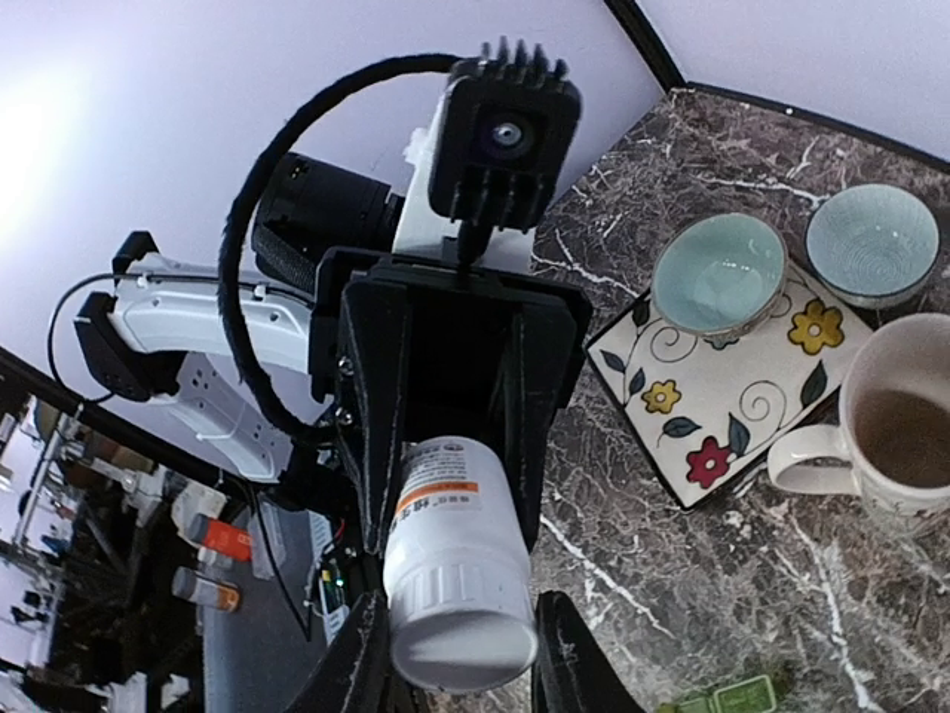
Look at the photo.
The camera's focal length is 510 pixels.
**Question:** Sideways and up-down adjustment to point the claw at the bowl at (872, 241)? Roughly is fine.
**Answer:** That's 33 centimetres right and 4 centimetres up.

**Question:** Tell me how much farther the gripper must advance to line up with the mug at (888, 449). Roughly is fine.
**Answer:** About 13 centimetres, forward only.

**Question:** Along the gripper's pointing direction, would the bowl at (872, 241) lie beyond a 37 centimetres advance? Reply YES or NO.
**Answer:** NO

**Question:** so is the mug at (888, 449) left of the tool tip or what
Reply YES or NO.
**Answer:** NO

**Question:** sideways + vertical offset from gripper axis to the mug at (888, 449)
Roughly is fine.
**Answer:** The gripper should go 27 centimetres right and 7 centimetres down.

